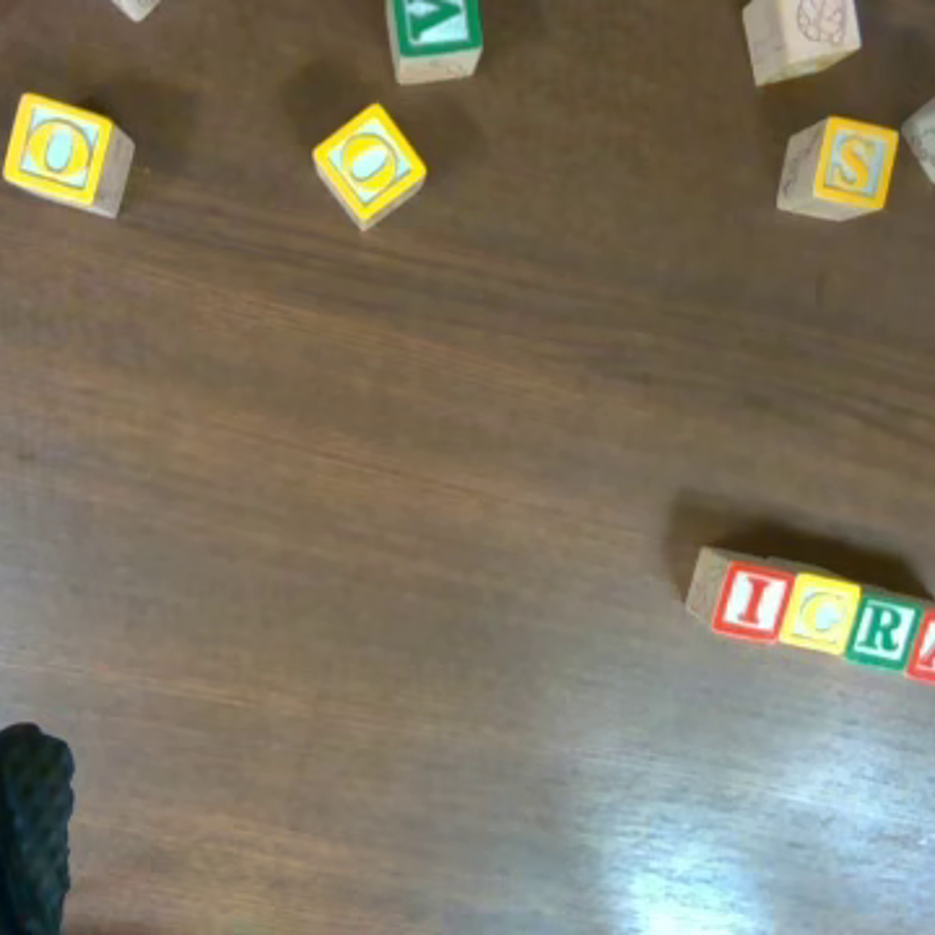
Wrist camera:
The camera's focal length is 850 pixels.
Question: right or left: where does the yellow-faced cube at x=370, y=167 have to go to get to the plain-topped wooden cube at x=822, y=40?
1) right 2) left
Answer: 1

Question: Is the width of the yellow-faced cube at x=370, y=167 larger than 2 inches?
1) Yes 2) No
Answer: 2

